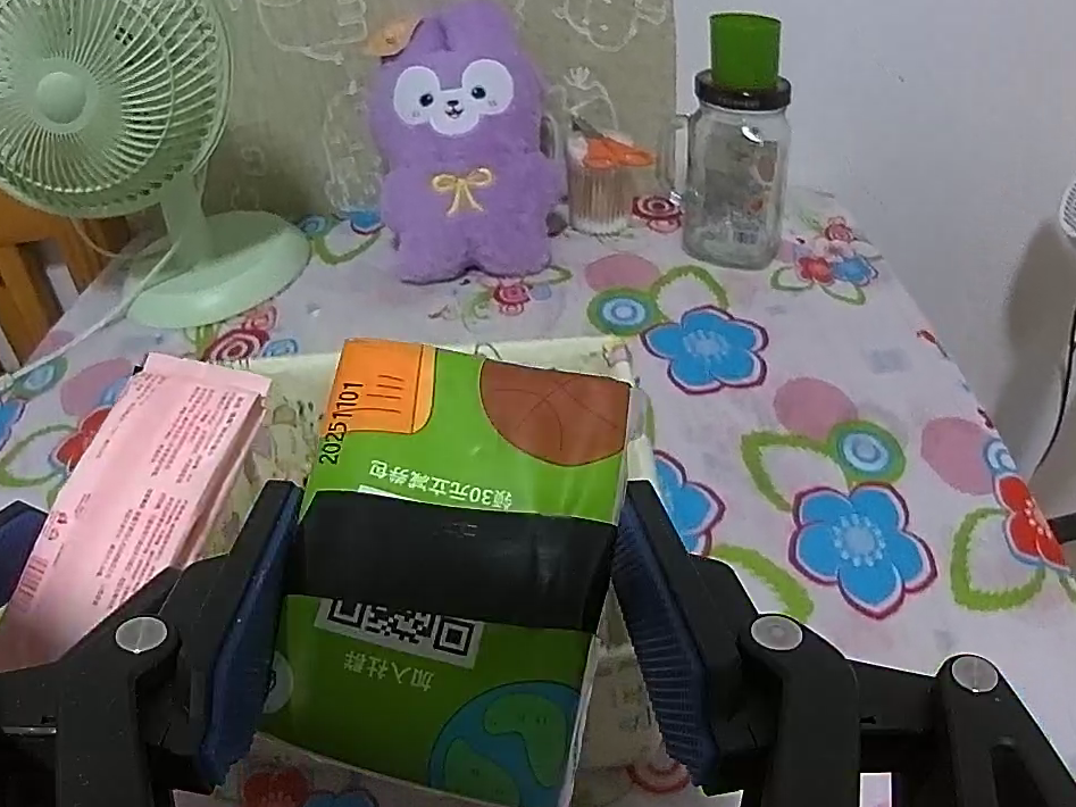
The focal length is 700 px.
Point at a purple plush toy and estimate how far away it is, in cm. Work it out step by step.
Location: (472, 191)
Endpoints: (381, 152), (539, 132)
Apparent span = √((539 - 381)² + (152 - 132)²) = 159 px
True span ≈ 12.2 cm
Depth = focal length × true span / apparent span = 700 × 12.2 / 159 = 53.7 cm
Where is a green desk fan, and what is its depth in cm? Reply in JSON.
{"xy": [86, 42], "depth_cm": 36.3}
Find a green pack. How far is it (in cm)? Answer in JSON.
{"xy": [408, 688], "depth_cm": 8.9}
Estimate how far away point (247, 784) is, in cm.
23.3
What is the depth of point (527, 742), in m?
0.09
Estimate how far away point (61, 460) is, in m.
0.41
